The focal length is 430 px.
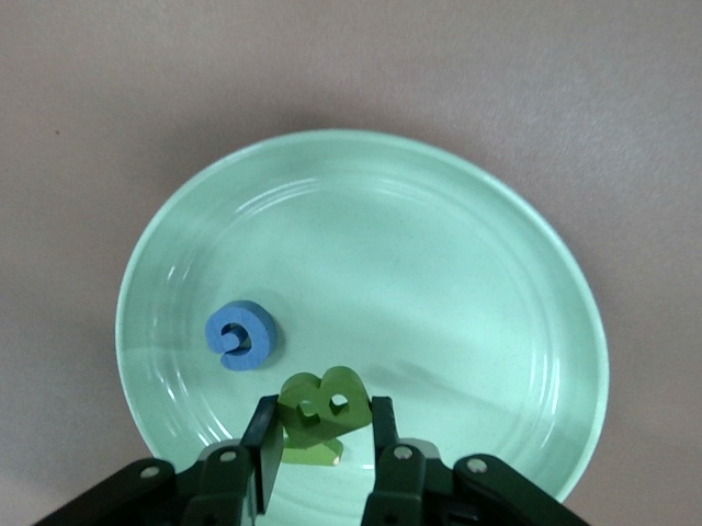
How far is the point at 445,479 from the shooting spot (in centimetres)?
11.1

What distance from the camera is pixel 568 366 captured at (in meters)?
0.163

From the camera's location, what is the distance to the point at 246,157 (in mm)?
152

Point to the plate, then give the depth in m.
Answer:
(439, 274), 0.174 m

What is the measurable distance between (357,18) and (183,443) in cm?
20.1

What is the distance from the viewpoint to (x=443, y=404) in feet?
0.621

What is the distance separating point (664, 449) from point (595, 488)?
0.112 ft

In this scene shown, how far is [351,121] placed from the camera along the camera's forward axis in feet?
0.552

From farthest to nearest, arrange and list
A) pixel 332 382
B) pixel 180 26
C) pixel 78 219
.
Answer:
1. pixel 78 219
2. pixel 180 26
3. pixel 332 382

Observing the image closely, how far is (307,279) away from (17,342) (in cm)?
17.0

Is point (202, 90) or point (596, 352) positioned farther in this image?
point (202, 90)

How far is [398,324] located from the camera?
18.3 cm

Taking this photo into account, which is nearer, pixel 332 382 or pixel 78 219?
pixel 332 382

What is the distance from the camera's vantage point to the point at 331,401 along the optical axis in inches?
5.97

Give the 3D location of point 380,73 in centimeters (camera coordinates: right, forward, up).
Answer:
(1.0, 16.2, 7.3)

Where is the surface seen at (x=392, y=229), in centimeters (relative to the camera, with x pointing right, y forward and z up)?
(1.6, 17.2, 1.4)

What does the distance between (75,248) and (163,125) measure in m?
0.078

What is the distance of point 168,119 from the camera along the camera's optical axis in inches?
7.09
